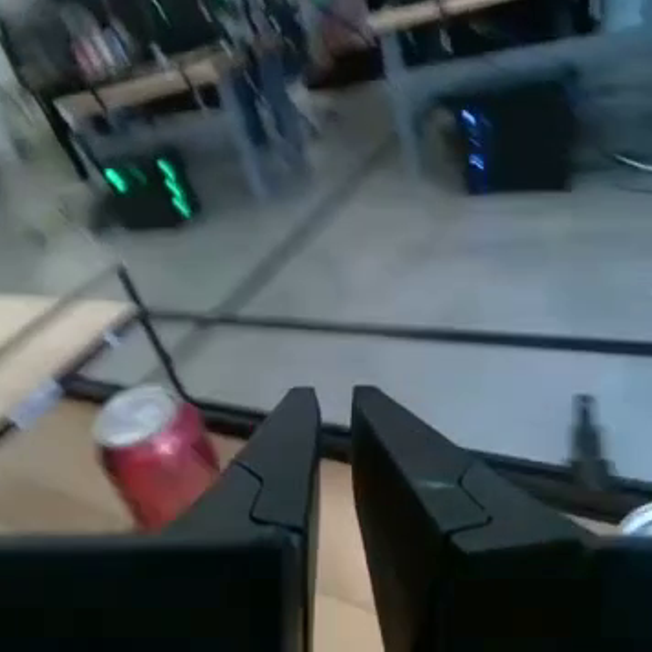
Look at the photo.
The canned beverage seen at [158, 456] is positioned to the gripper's left.
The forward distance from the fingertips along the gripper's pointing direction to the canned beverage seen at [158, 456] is 7.8 inches.
